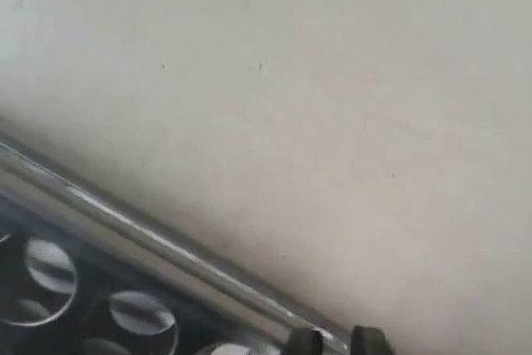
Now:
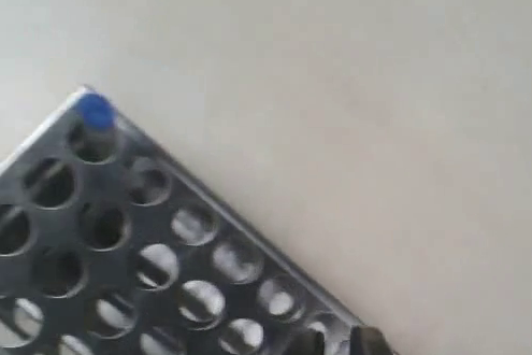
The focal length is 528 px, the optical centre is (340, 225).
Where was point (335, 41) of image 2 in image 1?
out of view
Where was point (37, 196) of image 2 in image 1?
out of view
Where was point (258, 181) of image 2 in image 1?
[105, 102]
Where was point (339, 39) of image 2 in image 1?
out of view
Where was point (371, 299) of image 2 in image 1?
[320, 257]
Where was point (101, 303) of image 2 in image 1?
out of view
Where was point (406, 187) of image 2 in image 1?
[351, 77]
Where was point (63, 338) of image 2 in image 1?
out of view
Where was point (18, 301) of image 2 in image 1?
out of view
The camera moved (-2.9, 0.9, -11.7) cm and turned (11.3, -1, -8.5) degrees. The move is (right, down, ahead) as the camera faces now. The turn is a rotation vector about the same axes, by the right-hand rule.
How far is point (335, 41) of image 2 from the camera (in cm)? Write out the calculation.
Match in image 1: out of view, so can't triangulate
Depth ~ 34.3 cm
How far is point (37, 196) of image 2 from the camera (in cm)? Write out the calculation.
Match in image 1: out of view, so can't triangulate
Depth ~ 21.8 cm
